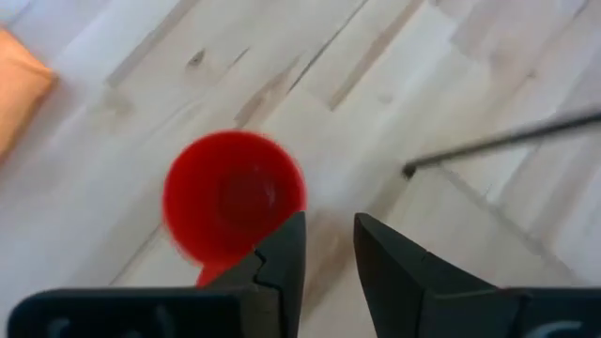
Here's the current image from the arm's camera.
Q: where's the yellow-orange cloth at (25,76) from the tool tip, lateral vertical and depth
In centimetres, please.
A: Left 24 centimeters, then up 5 centimeters, then forward 17 centimeters
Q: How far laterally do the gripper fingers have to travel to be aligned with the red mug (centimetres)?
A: Left 7 centimeters
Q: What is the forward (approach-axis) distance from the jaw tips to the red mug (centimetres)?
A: Approx. 14 centimeters
